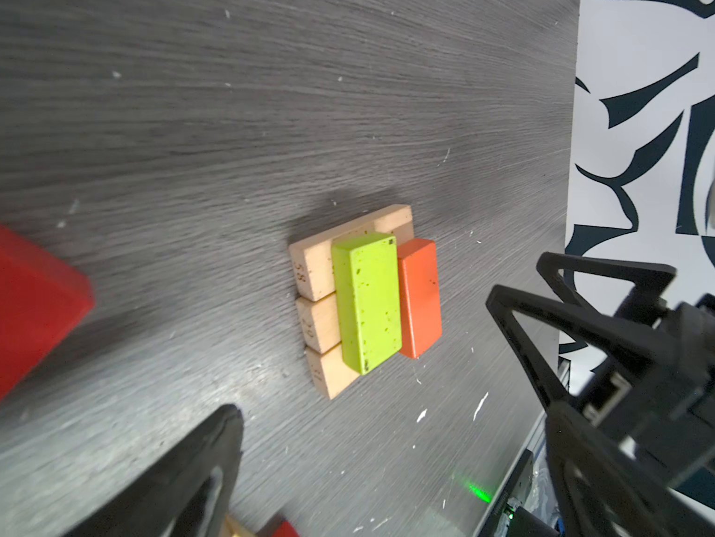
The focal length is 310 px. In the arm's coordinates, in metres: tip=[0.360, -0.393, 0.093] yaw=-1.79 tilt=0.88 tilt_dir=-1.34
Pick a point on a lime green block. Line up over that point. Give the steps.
Lime green block: pixel (364, 257)
Where the gripper would land: (266, 346)
Offset right in the picture ≈ 0.033 m
Offset up in the picture ≈ 0.038 m
Picture right, in the arm's axes = (cos(yaw), sin(yaw)) = (cos(-1.79), sin(-1.79)) = (-0.217, -0.976)
Picture up, in the arm's axes = (-sin(yaw), cos(yaw)) = (0.976, -0.217)
Move = offset right · picture right + offset up · picture up = 0.033 · (-0.217, -0.976) + 0.038 · (0.976, -0.217) = (0.030, -0.040) m
Goal = tip + move = (0.360, -0.393) + (0.030, -0.040) = (0.390, -0.433) m
Distance to move = √(0.030² + (-0.040)²) = 0.050 m
Lined up already (within 0.02 m)? 0.050 ≥ 0.02, so no
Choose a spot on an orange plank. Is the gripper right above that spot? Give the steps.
Orange plank: pixel (417, 253)
Where the gripper would land: (266, 346)
Offset right in the picture ≈ 0.069 m
Offset up in the picture ≈ 0.037 m
Picture right, in the arm's axes = (cos(yaw), sin(yaw)) = (cos(-1.79), sin(-1.79)) = (-0.217, -0.976)
Picture up, in the arm's axes = (-sin(yaw), cos(yaw)) = (0.976, -0.217)
Move = offset right · picture right + offset up · picture up = 0.069 · (-0.217, -0.976) + 0.037 · (0.976, -0.217) = (0.021, -0.075) m
Goal = tip + move = (0.360, -0.393) + (0.021, -0.075) = (0.381, -0.468) m
Distance to move = √(0.021² + (-0.075)²) = 0.078 m
Lined up (within 0.02 m)? 0.078 ≥ 0.02, so no
